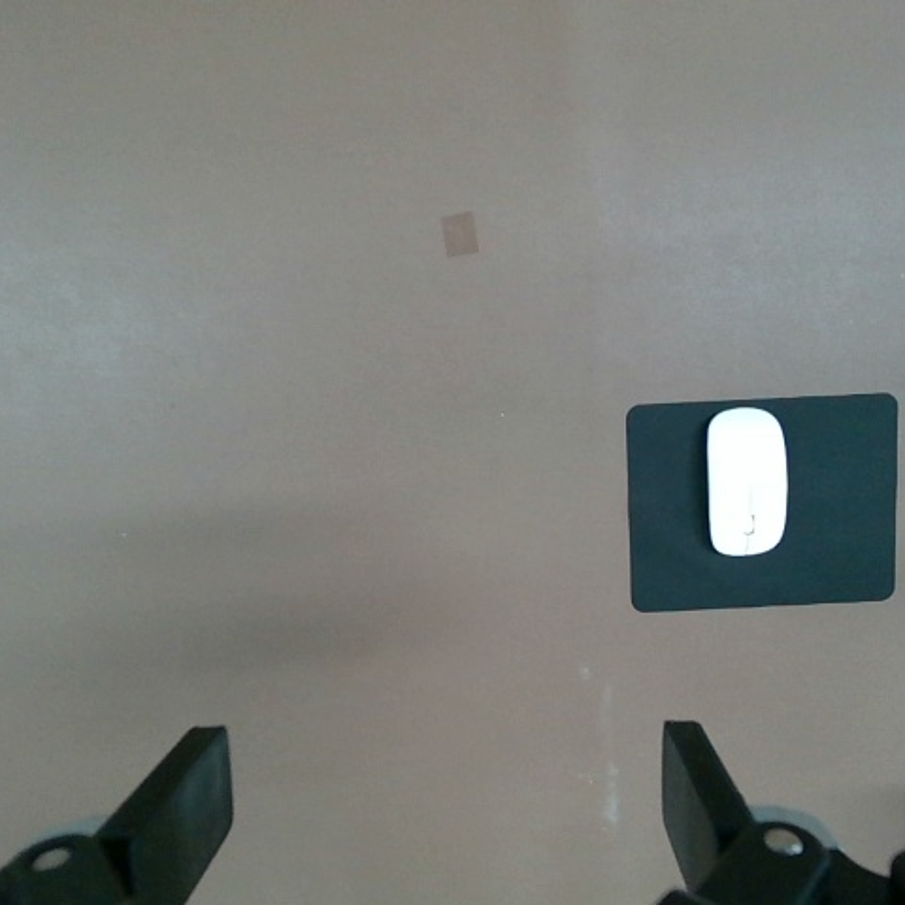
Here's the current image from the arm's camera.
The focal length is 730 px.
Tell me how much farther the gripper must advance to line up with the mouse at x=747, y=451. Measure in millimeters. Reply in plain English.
The approach depth from the fingertips to the mouse at x=747, y=451 is about 387 mm.

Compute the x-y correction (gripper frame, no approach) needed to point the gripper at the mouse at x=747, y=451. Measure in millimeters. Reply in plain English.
The sideways and vertical offset from the gripper's axis to the mouse at x=747, y=451 is 198 mm to the right and 35 mm up.

